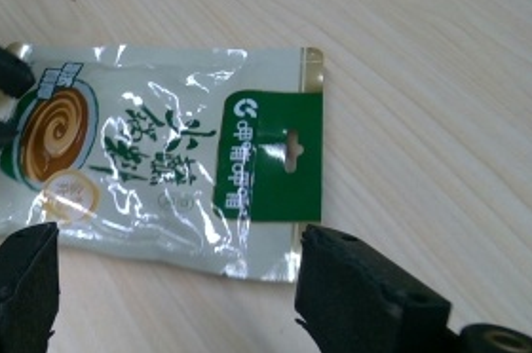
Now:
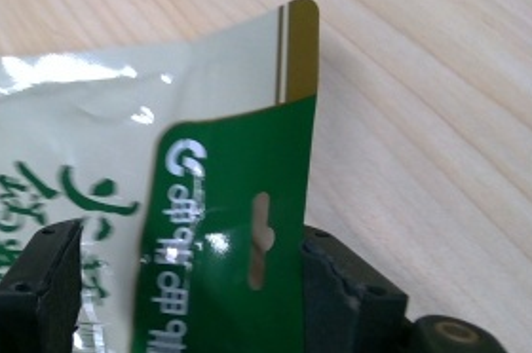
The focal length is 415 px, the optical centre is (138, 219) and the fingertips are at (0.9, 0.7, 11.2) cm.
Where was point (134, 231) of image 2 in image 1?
[214, 144]
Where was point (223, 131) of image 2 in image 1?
[268, 98]
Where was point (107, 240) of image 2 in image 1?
[195, 149]
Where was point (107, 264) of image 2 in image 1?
[195, 161]
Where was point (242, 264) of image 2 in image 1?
[281, 161]
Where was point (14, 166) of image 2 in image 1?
[136, 106]
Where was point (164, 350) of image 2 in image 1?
[235, 203]
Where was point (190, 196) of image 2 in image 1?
[250, 127]
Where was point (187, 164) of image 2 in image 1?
[247, 110]
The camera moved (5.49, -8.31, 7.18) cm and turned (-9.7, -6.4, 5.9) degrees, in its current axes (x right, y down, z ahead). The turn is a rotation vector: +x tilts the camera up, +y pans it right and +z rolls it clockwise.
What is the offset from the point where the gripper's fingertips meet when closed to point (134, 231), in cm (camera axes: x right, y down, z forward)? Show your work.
Match in image 1: (214, 144)
Lens distortion: small
With the camera's turn undone = (214, 144) rotated by (9.7, 6.4, -5.9) degrees = (256, 55)
Parallax in y = 55 - 231 = -176 px
Pixels from centre = 55 - 219 = -164 px
Depth = (focal length * move down - pixels from centre * move ahead) / parallax = (415 * (-8.31) - (-164) * 7.18) / (-176) = (-3448.65 - (-1177.52)) / (-176) = -2271.13 / (-176) = 12.9 cm
Right of the camera = (x - centre x) * depth / focal length = (134 - 138) * 12.9 / 415 = -0.1 cm
Down from the camera = (y - centre y) * depth / focal length = (231 - 219) * 12.9 / 415 = 0.4 cm
From the fingertips = (right, down, depth) - fingertips = (-0.1, 0.4, 12.9) - (0.9, 0.7, 11.2) = (-1.0, -0.3, 1.7) cm
Between the fingers? no
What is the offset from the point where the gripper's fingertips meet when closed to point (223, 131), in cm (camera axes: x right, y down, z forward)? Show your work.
Match in image 1: (268, 98)
Lens distortion: small
With the camera's turn undone = (268, 98) rotated by (9.7, 6.4, -5.9) degrees = (314, -8)
Parallax in y = -8 - 131 = -139 px
Pixels from centre = -8 - 219 = -227 px
Depth = (focal length * move down - pixels from centre * move ahead) / parallax = (415 * (-8.31) - (-227) * 7.18) / (-139) = (-3448.65 - (-1629.86)) / (-139) = -1818.79 / (-139) = 13.1 cm
Right of the camera = (x - centre x) * depth / focal length = (223 - 138) * 13.1 / 415 = 2.7 cm
Down from the camera = (y - centre y) * depth / focal length = (131 - 219) * 13.1 / 415 = -2.8 cm
From the fingertips = (right, down, depth) - fingertips = (2.7, -2.8, 13.1) - (0.9, 0.7, 11.2) = (1.8, -3.5, 1.9) cm
Between the fingers? no
